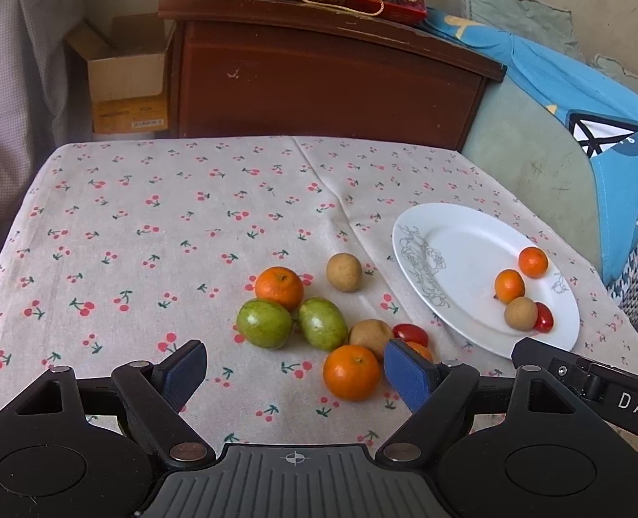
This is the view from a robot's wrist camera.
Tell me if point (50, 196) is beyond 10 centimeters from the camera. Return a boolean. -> True
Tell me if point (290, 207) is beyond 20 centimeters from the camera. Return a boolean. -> True
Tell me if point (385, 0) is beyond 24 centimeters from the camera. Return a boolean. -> True
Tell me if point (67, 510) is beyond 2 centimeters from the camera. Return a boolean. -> True
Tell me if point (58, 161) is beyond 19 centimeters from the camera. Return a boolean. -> True
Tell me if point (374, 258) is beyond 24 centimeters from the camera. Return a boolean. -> True
